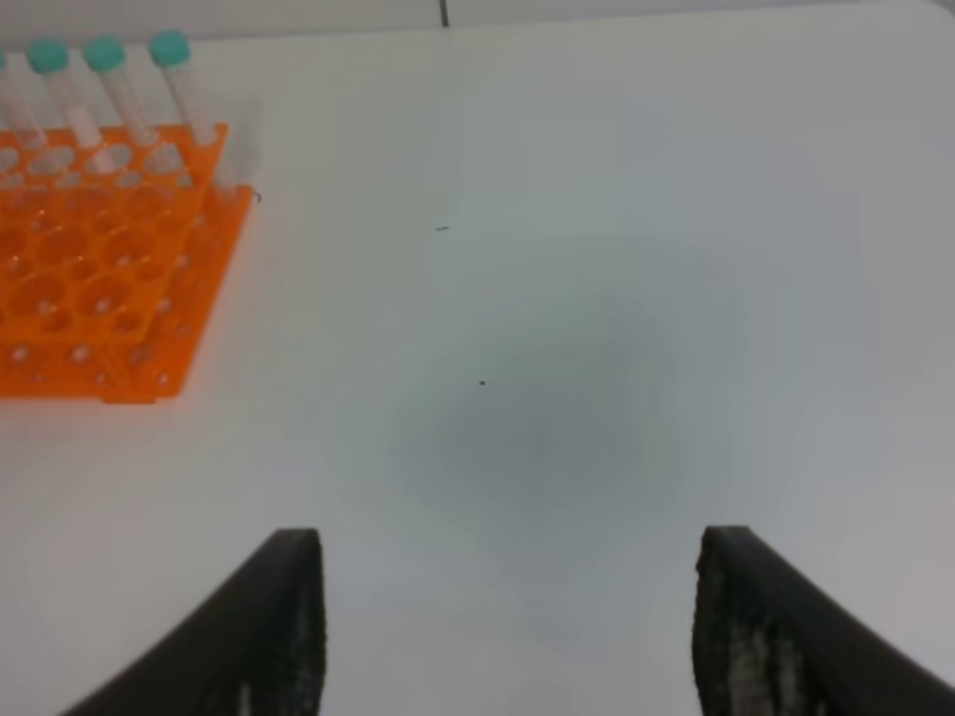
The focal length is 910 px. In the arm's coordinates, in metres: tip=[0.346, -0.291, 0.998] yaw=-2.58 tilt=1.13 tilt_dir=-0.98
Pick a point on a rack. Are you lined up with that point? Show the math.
Rack: pixel (91, 299)
Going straight down, the gripper lands: below the image
Offset right in the image ≈ -0.200 m
Offset up in the image ≈ 0.276 m
Image right, in the arm's axes = (cos(yaw), sin(yaw)) = (cos(-2.58), sin(-2.58)) = (-0.846, -0.533)
Image up, in the arm's axes = (-sin(yaw), cos(yaw)) = (0.533, -0.846)
Move = offset right × image right + offset up × image up = -0.200 × (-0.846, -0.533) + 0.276 × (0.533, -0.846) = (0.316, -0.127) m
Goal = tip + move = (0.346, -0.291) + (0.316, -0.127) = (0.662, -0.418) m
Length of the move = √(0.316² + (-0.127)²) = 0.341 m
Lined up (within 0.02 m)? 0.341 ≥ 0.02, so no
